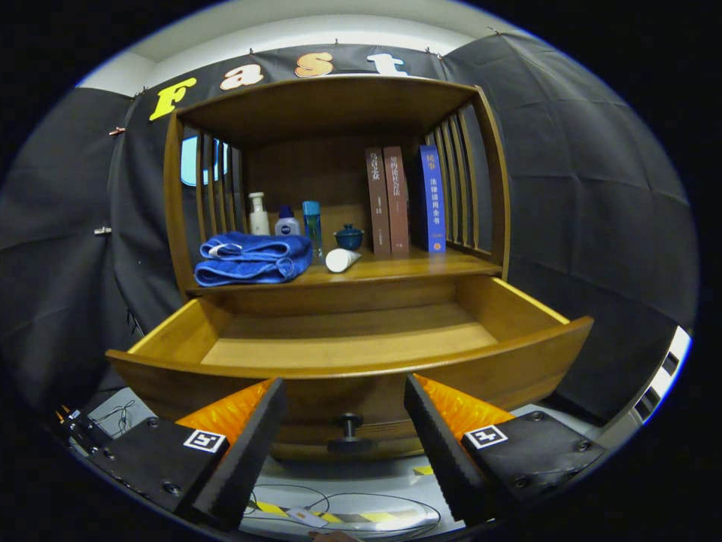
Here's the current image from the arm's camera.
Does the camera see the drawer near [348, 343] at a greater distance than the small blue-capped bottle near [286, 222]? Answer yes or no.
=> No
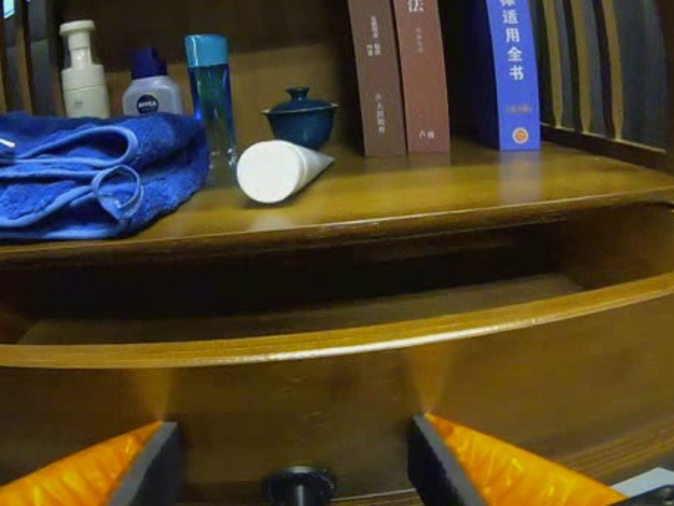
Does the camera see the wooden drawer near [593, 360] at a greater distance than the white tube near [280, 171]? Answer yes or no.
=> No
